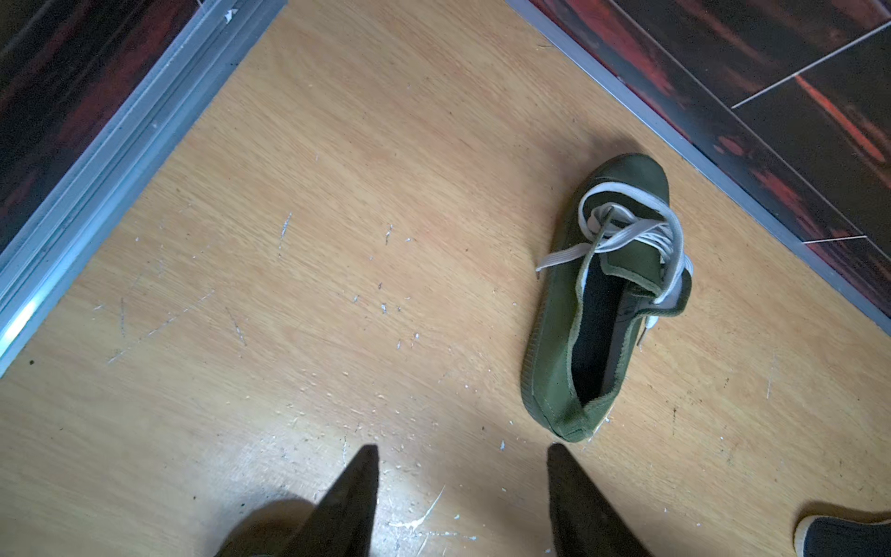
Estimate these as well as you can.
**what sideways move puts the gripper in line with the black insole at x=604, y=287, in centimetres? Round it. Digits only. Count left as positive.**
-13

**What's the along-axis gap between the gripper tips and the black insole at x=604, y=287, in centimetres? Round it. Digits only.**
17

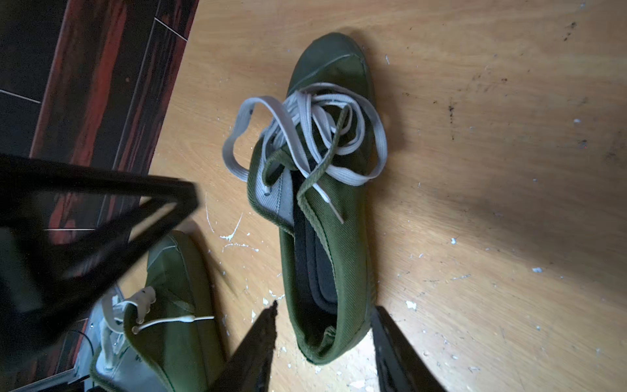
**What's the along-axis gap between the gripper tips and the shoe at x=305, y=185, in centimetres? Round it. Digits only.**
5

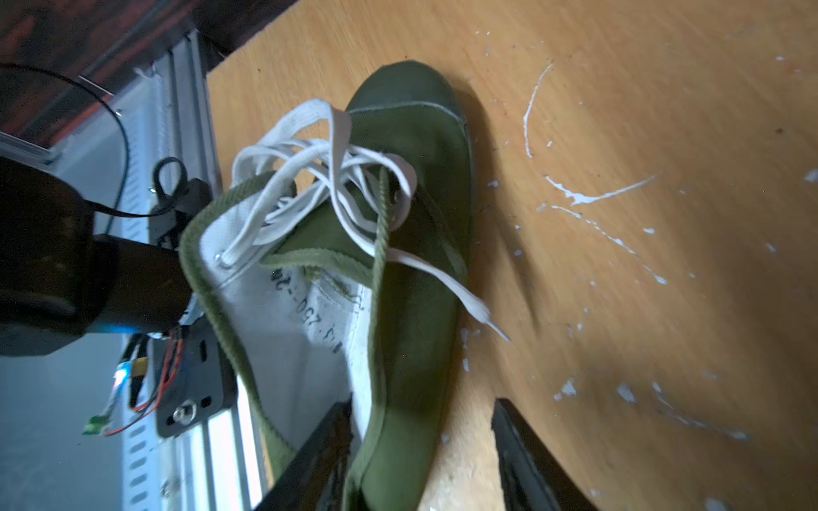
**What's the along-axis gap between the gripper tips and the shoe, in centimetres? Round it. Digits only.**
6

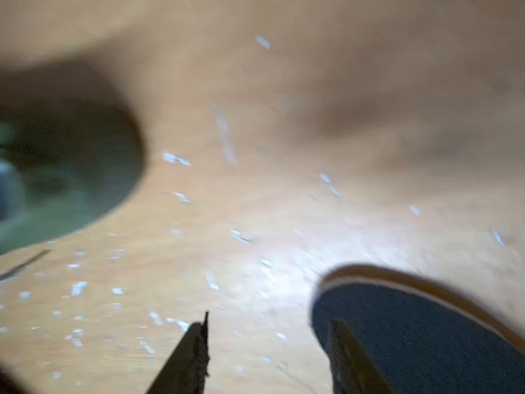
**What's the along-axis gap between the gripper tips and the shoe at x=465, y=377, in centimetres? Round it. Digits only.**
2

